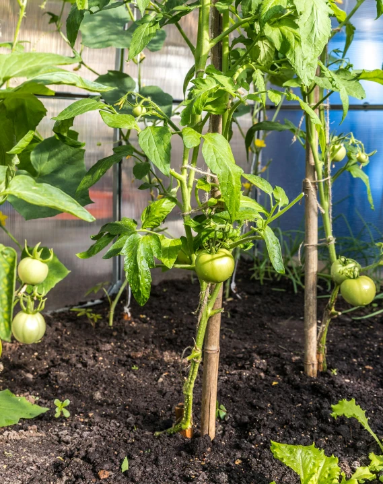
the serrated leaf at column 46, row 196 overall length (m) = 0.12
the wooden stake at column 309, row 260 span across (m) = 0.02
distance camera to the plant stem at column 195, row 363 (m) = 1.36
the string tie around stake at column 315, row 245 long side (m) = 0.08
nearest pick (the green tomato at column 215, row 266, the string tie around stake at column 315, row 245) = green tomato
